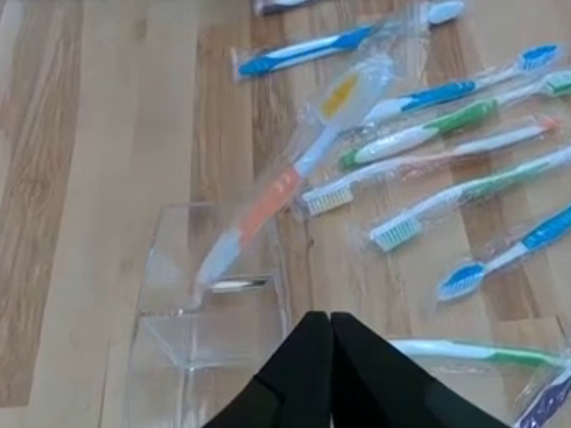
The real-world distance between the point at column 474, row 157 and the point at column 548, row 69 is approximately 10 cm.
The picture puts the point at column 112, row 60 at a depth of 43 cm.
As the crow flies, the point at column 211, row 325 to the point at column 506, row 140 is 23 cm.
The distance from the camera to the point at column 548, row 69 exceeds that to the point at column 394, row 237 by 7 cm.
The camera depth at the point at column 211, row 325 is 30 cm.
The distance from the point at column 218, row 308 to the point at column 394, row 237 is 11 cm.
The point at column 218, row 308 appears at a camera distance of 31 cm.
